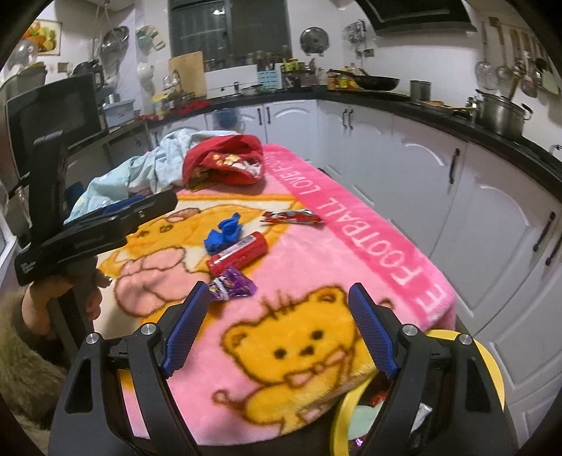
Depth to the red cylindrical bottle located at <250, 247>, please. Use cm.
30.1 cm

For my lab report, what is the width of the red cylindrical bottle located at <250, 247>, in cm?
3.3 cm

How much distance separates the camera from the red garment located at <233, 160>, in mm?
453 mm

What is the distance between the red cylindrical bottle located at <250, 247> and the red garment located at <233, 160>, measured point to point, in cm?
24.2 cm

